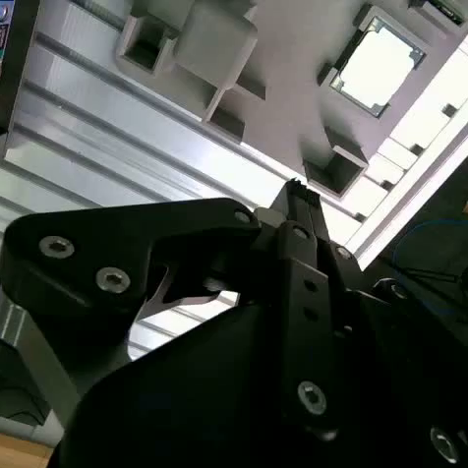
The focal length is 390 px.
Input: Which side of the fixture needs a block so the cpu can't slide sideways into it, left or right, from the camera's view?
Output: Right.
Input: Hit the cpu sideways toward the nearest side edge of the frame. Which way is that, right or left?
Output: Right.
